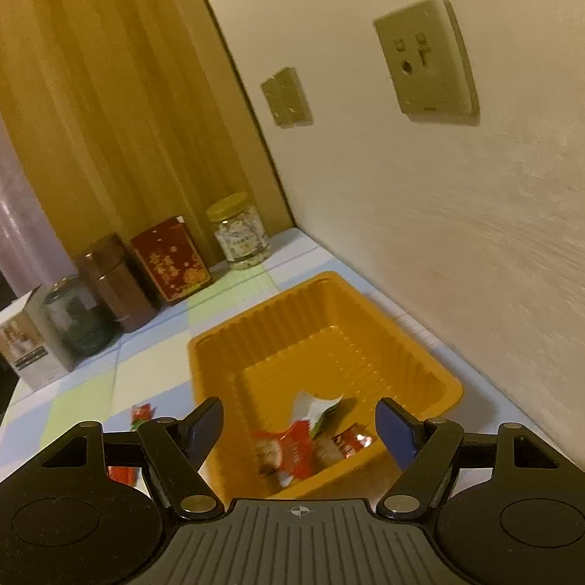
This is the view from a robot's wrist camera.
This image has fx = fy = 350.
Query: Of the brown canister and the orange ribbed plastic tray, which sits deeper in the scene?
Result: brown canister
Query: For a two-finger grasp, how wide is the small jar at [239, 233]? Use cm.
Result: 10
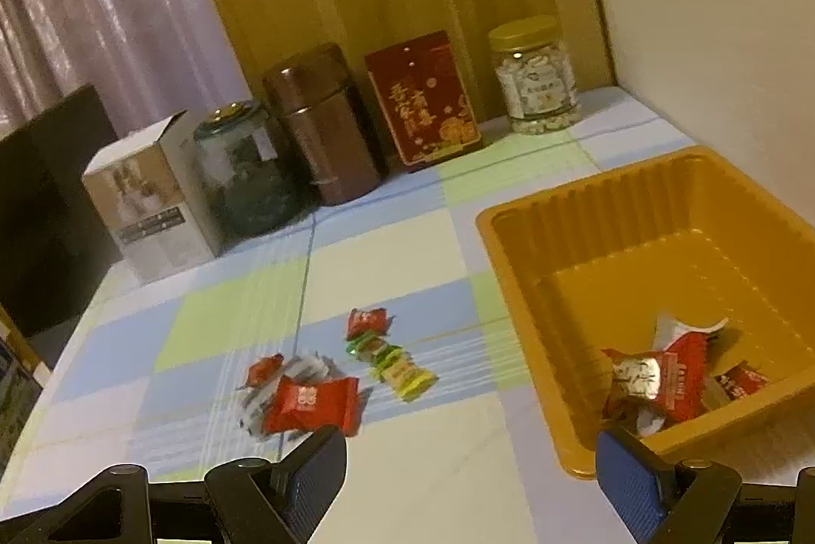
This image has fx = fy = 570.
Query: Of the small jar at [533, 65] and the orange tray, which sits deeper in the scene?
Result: small jar
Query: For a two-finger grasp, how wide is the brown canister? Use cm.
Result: 10
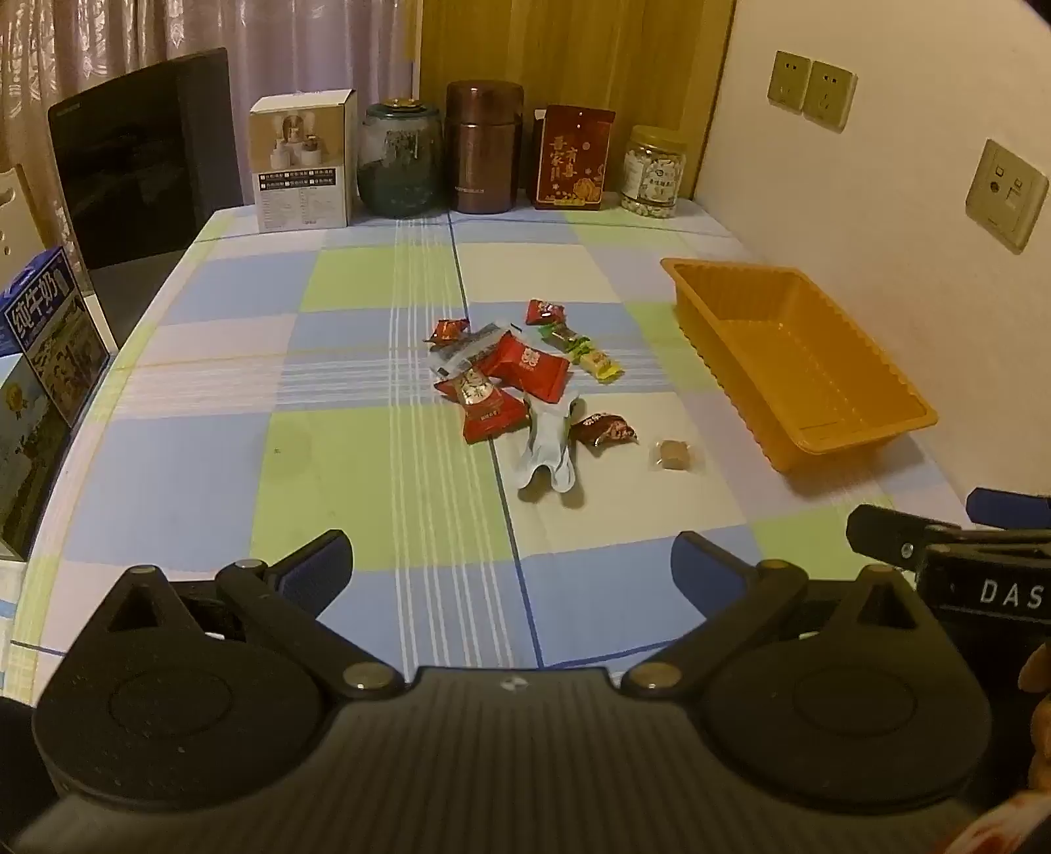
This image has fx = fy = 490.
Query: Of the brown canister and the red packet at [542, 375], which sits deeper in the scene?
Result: brown canister
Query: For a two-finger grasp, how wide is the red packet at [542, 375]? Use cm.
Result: 3
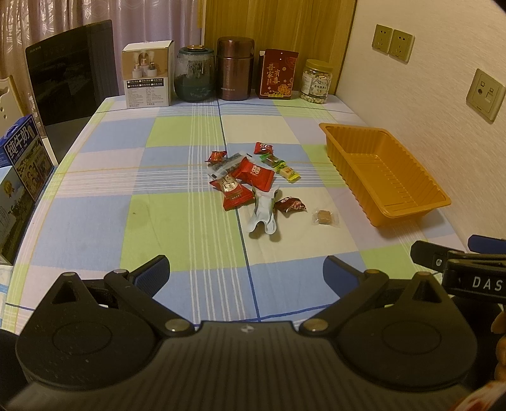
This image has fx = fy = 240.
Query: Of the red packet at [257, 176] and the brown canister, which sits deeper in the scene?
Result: brown canister
